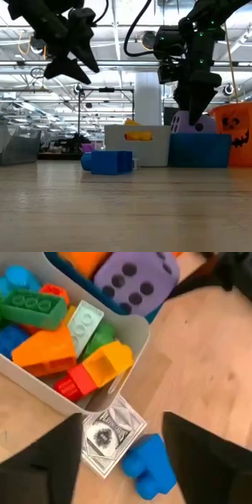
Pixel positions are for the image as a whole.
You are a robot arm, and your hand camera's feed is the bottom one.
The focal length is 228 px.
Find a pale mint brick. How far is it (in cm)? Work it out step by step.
Pixel: (85, 322)
Edge pixels: (70, 321), (91, 334)
Apparent size = √((91 - 70)² + (334 - 321)²) = 25 px
Real size ≈ 3.0 cm
Depth = focal length × real size / apparent size = 228 × 3.0 / 25 = 27.4 cm
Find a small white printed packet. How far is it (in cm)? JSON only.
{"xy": [108, 435], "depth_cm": 27.7}
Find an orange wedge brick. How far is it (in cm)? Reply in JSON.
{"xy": [45, 350], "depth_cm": 22.8}
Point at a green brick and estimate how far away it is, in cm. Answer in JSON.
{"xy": [31, 308], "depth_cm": 22.6}
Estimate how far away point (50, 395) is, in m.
0.230
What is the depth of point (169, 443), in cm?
9.6
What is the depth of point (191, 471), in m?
0.078
